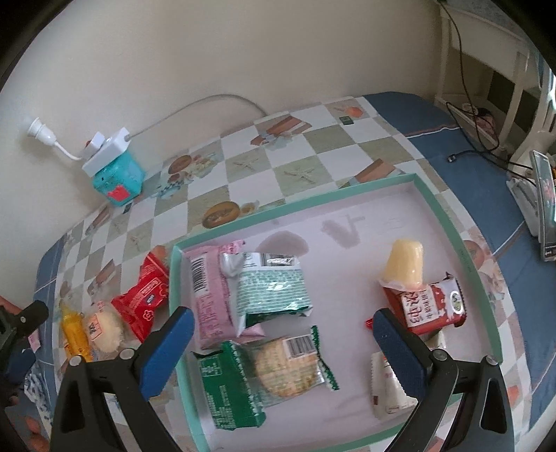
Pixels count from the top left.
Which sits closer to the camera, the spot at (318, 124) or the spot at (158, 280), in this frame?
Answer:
the spot at (158, 280)
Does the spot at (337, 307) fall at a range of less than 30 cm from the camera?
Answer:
yes
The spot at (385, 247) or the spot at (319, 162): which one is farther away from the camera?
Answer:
the spot at (319, 162)
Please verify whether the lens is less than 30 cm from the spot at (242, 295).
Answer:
yes
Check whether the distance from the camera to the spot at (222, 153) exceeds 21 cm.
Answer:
yes
